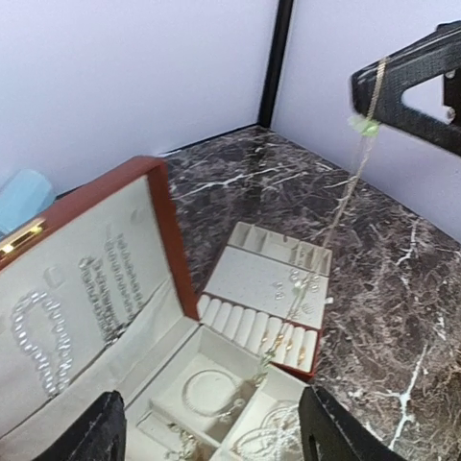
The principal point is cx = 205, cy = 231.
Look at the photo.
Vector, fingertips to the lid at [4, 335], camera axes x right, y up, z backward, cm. (-12.4, -0.8, -7.4)
